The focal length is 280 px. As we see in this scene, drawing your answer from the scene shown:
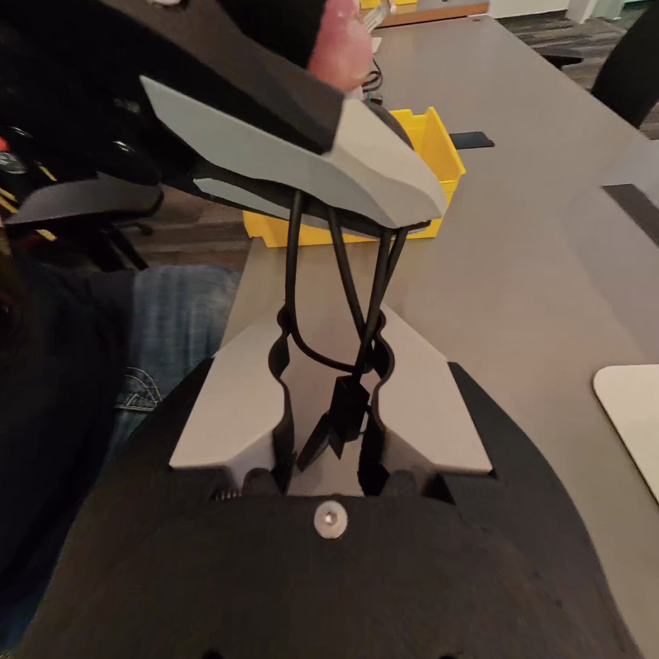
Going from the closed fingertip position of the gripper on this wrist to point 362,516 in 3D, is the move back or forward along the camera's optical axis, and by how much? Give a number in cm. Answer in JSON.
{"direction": "back", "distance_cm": 10.3}

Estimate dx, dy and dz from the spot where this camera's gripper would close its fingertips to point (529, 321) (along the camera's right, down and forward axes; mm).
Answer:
(235, 6, 174)

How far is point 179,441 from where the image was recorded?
0.219 feet

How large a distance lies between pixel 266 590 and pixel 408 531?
0.080 ft

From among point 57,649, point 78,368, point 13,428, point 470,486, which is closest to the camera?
point 57,649

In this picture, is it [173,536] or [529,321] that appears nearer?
[173,536]

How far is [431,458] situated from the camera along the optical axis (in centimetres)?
6.4

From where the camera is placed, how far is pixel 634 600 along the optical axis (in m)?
0.193

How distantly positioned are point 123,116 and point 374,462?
0.895ft

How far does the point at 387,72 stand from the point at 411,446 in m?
1.217

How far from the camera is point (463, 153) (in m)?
0.567

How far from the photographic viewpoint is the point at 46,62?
55 millimetres

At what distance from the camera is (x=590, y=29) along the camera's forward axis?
310.1cm

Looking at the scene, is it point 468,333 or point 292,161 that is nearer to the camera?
point 292,161

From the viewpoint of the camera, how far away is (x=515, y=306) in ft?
1.119

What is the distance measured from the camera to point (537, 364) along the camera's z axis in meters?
0.297

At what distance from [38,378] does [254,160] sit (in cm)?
29.5

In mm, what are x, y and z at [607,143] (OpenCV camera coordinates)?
(534, -357, 531)

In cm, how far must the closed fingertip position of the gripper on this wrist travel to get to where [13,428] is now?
27.1

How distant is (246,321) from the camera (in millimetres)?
368

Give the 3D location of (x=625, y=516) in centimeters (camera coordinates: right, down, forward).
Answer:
(23.4, 14.8, 21.9)

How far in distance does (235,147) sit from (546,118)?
0.860 meters

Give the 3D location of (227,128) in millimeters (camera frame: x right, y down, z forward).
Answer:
(-24, -47, 64)

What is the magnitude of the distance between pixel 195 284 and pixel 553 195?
1.934ft

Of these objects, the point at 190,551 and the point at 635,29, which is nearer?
the point at 190,551

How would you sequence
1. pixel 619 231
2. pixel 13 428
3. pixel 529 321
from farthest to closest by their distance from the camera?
pixel 619 231, pixel 529 321, pixel 13 428

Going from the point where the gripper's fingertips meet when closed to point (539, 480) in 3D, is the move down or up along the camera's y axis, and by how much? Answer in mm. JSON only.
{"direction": "down", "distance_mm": 48}
